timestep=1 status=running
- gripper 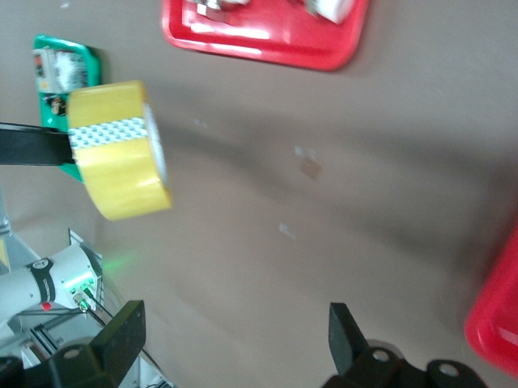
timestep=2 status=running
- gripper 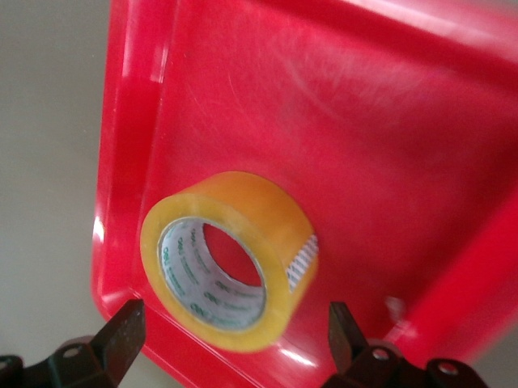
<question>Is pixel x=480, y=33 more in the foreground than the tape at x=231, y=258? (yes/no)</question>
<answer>Yes</answer>
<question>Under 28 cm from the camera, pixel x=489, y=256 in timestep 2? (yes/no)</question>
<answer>Yes</answer>
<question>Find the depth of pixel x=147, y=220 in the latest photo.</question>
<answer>~20.3 cm</answer>
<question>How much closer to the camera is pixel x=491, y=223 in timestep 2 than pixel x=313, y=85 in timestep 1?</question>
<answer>25.9 cm</answer>
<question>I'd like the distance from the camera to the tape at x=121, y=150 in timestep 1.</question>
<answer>~21.7 cm</answer>
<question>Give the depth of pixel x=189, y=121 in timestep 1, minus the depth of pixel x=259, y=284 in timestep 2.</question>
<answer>32.4 cm</answer>
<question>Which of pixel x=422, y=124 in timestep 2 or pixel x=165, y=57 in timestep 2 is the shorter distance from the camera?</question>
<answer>Pixel x=422, y=124 in timestep 2</answer>
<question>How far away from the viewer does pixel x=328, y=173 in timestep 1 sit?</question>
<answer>~43.7 cm</answer>
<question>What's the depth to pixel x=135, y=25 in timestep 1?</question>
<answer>~59.0 cm</answer>
